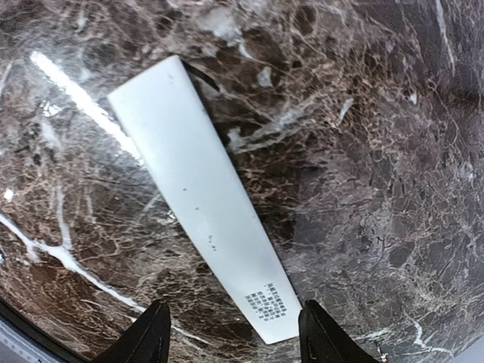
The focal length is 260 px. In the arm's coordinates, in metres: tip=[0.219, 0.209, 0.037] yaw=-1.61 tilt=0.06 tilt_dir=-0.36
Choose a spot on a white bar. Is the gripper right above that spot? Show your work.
White bar: at (160, 111)
Where the gripper would land: (235, 278)
Gap right in the picture ≈ -0.025 m
Gap up in the picture ≈ 0.074 m
Picture right, in the arm's axes = (cos(yaw), sin(yaw)) = (cos(-1.61), sin(-1.61)) = (-0.039, -0.999)
Picture up, in the arm's axes = (-sin(yaw), cos(yaw)) = (0.999, -0.039)
Move = gap right * picture right + gap up * picture up = -0.025 * (-0.039, -0.999) + 0.074 * (0.999, -0.039) = (0.075, 0.022) m
Target = tip + move = (0.219, 0.209) + (0.075, 0.022) = (0.294, 0.231) m
Distance to move = sqrt(0.075^2 + 0.022^2) = 0.078 m
Lined up (within 0.02 m)? 0.078 >= 0.02, so no
